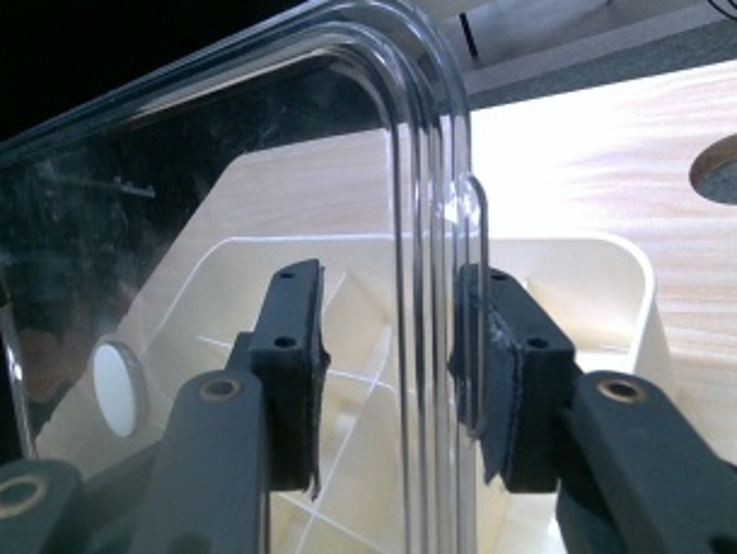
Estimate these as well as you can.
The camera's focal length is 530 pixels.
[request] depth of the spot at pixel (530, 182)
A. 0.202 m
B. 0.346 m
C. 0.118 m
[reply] B.
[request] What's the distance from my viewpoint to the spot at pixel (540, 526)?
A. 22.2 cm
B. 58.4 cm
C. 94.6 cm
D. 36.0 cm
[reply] A.
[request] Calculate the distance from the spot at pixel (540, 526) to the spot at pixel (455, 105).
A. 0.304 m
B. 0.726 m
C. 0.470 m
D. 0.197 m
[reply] D.
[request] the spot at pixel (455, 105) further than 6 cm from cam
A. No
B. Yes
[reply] B.
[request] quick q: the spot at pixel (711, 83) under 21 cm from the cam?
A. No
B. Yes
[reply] A.
